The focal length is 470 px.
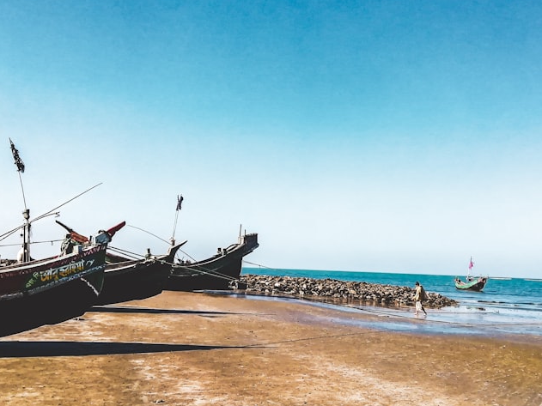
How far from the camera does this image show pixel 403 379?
11.6 m

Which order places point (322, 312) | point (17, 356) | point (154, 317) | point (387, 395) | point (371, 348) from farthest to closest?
point (322, 312), point (154, 317), point (371, 348), point (17, 356), point (387, 395)

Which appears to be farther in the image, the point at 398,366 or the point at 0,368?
the point at 398,366

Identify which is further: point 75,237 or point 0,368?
point 75,237

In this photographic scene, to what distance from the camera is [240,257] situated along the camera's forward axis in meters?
42.3

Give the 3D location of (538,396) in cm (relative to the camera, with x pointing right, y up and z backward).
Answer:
(633, -460, -1046)

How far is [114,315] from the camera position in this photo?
75.0ft

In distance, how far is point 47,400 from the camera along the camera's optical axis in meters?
8.61

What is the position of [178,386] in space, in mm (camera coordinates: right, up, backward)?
(-1958, -3938, -9948)

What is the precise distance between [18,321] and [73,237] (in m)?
4.18

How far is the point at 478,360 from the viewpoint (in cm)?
1458

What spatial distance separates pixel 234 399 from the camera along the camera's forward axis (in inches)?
360

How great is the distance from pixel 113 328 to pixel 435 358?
1210cm

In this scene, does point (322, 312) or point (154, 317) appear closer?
point (154, 317)

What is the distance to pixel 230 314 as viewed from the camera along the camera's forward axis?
25.3m

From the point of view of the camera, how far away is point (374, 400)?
31.3 feet

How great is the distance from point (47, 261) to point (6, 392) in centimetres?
551

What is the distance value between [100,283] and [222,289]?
34374mm

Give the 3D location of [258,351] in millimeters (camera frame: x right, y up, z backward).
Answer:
(-386, -4704, -14586)

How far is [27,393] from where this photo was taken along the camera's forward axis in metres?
8.99

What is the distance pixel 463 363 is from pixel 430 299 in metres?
35.1

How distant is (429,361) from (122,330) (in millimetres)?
11190

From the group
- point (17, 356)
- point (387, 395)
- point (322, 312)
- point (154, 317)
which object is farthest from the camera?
point (322, 312)
